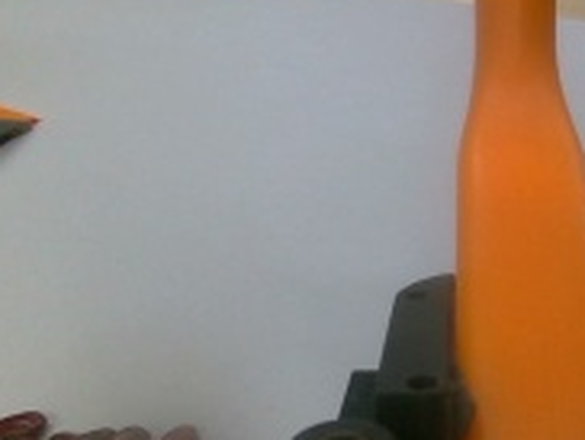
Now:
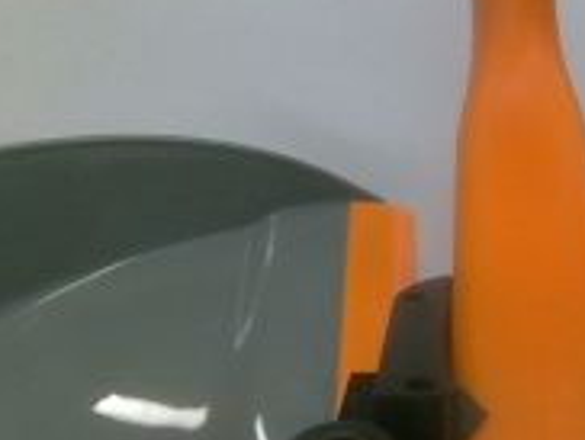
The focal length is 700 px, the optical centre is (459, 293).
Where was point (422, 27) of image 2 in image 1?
[161, 164]
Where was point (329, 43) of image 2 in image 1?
[80, 184]
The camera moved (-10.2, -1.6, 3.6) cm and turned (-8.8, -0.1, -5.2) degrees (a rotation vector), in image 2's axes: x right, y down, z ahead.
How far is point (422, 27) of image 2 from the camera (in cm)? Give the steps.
In image 1: (161, 164)
Lens distortion: small
With the camera's turn undone = (161, 164) rotated by (8.8, 0.1, 5.2) degrees = (168, 21)
Parallax in x = 168 − 422 = -254 px
Pixels from centre = 168 − 459 = -291 px
Depth = (focal length × move right − pixels from centre × move ahead) ÷ parallax = (700 × (-10.2) − (-291) × 3.6) ÷ (-254) = (-7140 − (-1047.6)) ÷ (-254) = -6092.4 ÷ (-254) = 24.0 cm
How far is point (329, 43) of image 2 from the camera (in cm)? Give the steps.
In image 1: (80, 184)
Lens distortion: small
With the camera's turn undone = (80, 184) rotated by (8.8, 0.1, 5.2) degrees = (83, 35)
Parallax in x = 83 − 329 = -246 px
Pixels from centre = 83 − 459 = -376 px
Depth = (focal length × move right − pixels from centre × move ahead) ÷ parallax = (700 × (-10.2) − (-376) × 3.6) ÷ (-246) = (-7140 − (-1353.6)) ÷ (-246) = -5786.4 ÷ (-246) = 23.5 cm
